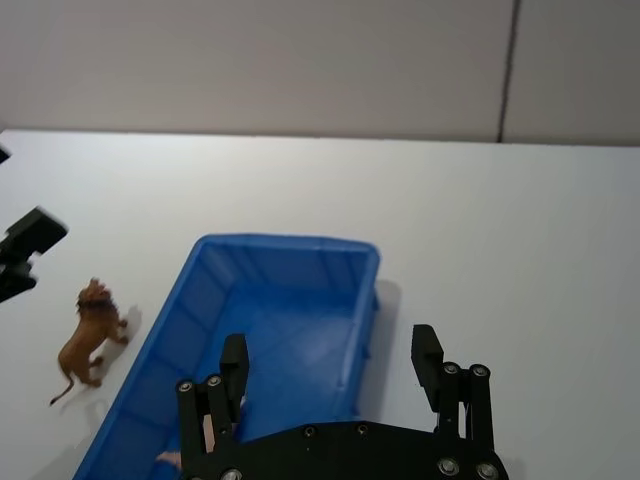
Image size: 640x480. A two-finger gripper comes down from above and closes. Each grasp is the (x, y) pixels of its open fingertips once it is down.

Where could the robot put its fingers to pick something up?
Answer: [[73, 317], [136, 304]]

